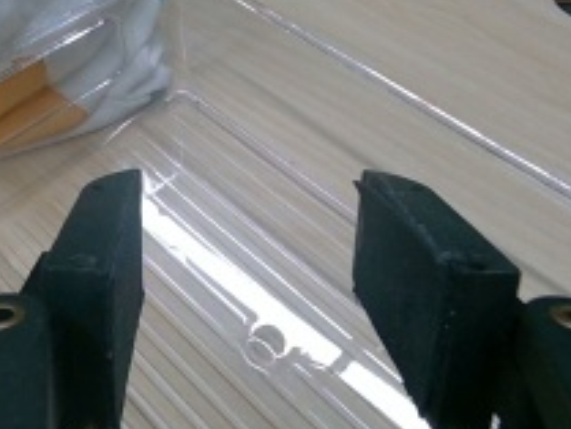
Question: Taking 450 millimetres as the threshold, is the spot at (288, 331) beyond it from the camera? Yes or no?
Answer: no

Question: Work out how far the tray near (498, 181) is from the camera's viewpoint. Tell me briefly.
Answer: Roughly 297 millimetres from the viewpoint.

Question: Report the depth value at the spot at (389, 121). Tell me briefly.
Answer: That's 311 millimetres.

